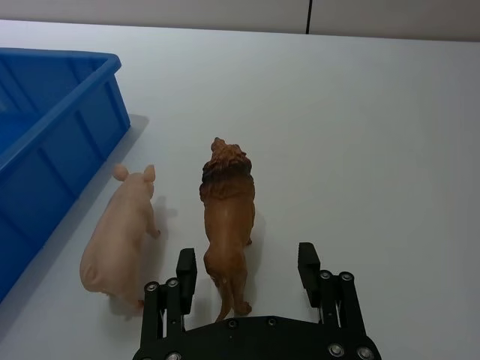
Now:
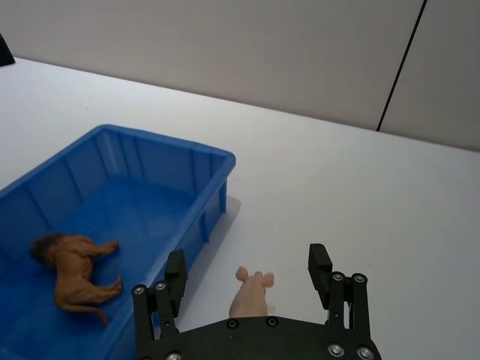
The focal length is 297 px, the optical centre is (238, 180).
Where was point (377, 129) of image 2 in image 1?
[306, 32]
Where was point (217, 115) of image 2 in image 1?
[127, 41]
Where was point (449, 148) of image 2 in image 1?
[378, 38]
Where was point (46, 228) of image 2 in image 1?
out of view
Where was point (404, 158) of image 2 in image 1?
[330, 53]
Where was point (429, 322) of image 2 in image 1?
[346, 195]
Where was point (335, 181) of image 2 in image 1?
[255, 83]
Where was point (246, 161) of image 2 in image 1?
[157, 79]
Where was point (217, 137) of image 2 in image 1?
[126, 62]
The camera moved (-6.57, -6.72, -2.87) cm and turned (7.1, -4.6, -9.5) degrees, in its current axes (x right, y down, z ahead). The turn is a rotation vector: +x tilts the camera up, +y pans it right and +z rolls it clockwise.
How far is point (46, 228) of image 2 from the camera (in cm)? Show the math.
Same point in image 1: out of view, so can't triangulate
Estimated depth ≈ 30.5 cm
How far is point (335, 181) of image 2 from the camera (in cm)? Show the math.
Same point in image 1: (255, 83)
Lens distortion: small
Corrected for the turn = (255, 83) rotated by (-7.1, 4.6, 9.5) degrees = (291, 127)
Disparity in y = 127 - 181 = -54 px
Pixels from centre = 127 - 180 = -53 px
Depth = (focal length × move down - pixels from centre × move ahead) / disparity = (297 × (-6.72) - (-53) × (-2.87)) / (-54) = (-1995.84 - 152.11) / (-54) = -2147.95 / (-54) = 39.8 cm
